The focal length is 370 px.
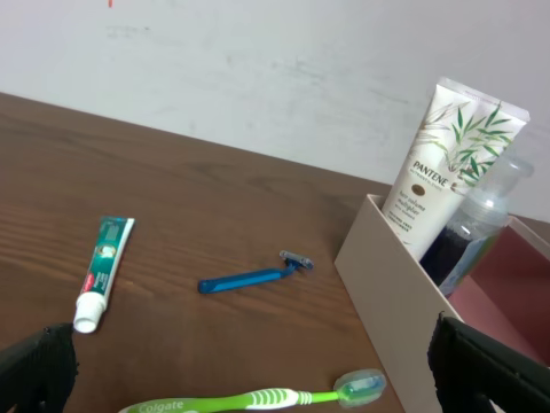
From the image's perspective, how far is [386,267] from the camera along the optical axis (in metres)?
0.323

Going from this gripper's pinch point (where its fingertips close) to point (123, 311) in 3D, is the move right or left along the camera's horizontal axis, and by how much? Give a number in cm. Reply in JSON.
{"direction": "left", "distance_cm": 11.2}

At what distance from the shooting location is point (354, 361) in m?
0.314

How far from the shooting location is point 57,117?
528mm

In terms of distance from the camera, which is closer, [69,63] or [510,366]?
[510,366]

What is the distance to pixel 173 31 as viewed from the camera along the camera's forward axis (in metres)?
0.517

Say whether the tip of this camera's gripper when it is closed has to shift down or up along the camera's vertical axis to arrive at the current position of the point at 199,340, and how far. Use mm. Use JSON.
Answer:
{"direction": "down", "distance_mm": 70}

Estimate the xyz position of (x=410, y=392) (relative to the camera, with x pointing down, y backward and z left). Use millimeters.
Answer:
(134, -274, -97)

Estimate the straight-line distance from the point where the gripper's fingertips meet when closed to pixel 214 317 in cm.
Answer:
22.6

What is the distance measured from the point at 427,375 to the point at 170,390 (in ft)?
0.573

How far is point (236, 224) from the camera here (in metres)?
0.432

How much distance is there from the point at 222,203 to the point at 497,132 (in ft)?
0.963

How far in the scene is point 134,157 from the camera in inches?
19.42

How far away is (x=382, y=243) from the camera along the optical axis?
0.338 meters

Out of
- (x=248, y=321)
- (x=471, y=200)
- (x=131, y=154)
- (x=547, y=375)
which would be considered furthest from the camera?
(x=131, y=154)

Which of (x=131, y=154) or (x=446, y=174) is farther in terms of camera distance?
(x=131, y=154)

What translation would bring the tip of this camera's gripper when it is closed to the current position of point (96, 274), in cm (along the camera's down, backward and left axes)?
(2.0, -18.8, 13.2)

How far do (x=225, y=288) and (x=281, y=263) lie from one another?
3.20 inches

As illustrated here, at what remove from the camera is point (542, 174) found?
681mm

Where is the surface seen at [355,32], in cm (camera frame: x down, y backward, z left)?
(-24.5, -53.5, -11.3)

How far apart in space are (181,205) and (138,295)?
0.148 metres

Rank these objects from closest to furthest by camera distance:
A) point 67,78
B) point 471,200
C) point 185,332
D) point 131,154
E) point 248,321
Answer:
point 185,332, point 248,321, point 471,200, point 131,154, point 67,78

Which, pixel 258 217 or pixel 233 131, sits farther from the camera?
pixel 233 131

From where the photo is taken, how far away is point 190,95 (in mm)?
568

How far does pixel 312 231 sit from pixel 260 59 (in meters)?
0.267

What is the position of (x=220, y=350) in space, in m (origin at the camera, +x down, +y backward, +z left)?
(0.111, -0.284, 0.043)

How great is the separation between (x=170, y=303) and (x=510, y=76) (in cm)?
58.6
